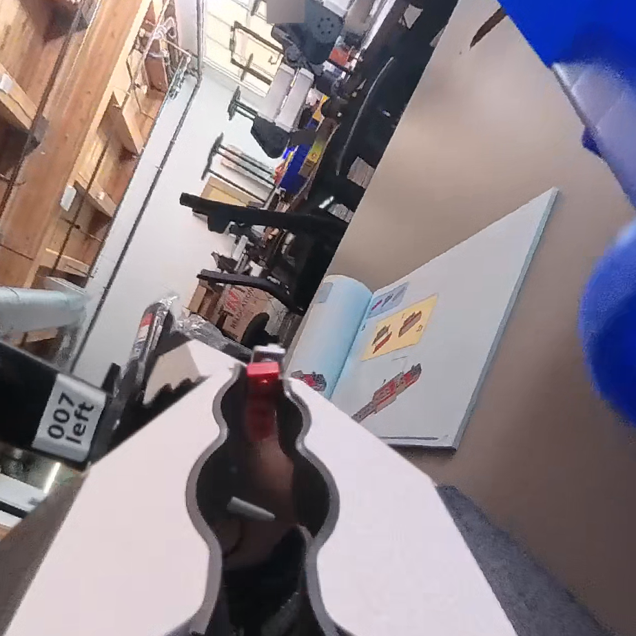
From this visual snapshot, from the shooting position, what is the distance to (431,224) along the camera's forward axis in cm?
41.6

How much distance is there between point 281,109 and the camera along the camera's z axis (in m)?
1.882

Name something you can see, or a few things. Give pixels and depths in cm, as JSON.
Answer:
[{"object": "open instruction booklet", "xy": [401, 344], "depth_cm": 35.0}]

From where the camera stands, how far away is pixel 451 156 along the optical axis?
45.4 cm

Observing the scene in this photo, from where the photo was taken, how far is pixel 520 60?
16.53 inches

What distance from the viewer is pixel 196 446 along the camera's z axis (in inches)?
3.86

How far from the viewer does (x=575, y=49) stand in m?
0.200

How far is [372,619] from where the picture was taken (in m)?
0.066
